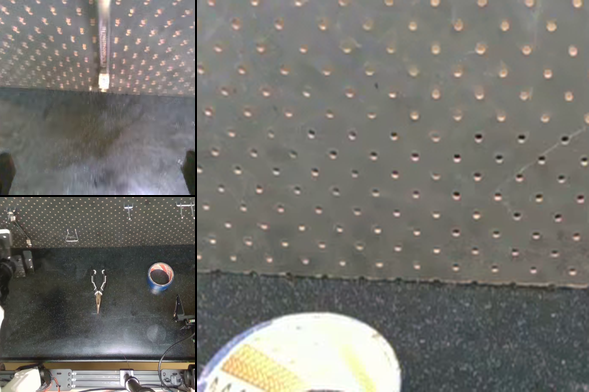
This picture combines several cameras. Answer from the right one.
the spot at pixel column 269, row 367 or the spot at pixel column 257, row 239 in front ... the spot at pixel column 269, row 367
the spot at pixel column 487, row 84 observed depth ... 32 centimeters
estimated depth of the spot at pixel column 288, row 226 ... 38 centimeters
est. distance the spot at pixel column 423, row 123 to the spot at pixel column 288, row 226 ... 12 centimeters
depth at the spot at pixel column 298, row 135 ... 35 centimeters
Euclidean the spot at pixel column 344, row 72–the spot at pixel column 298, row 135 ... 5 centimeters
the spot at pixel column 423, row 123 depth estimate ... 33 centimeters
